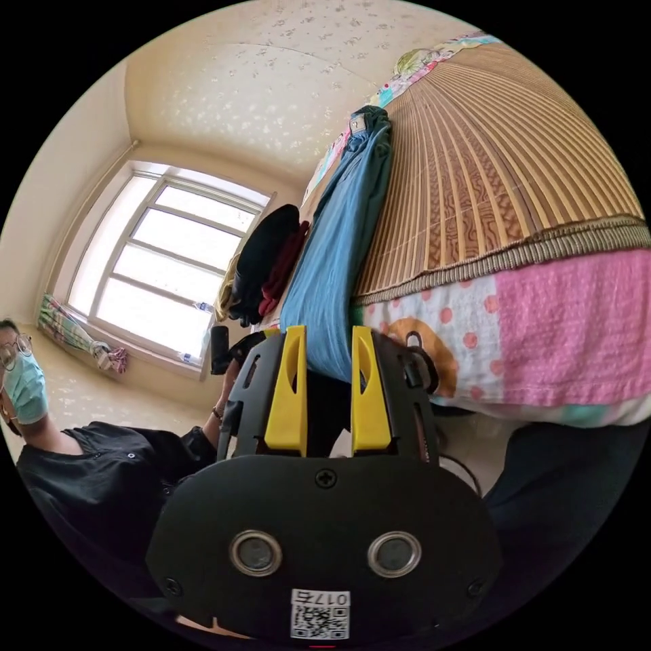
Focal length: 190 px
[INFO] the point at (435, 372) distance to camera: 5 inches.
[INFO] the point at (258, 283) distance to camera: 24 inches.
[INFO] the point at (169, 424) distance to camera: 41 inches.
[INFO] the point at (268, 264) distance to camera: 24 inches.
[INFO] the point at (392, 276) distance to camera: 6 inches.
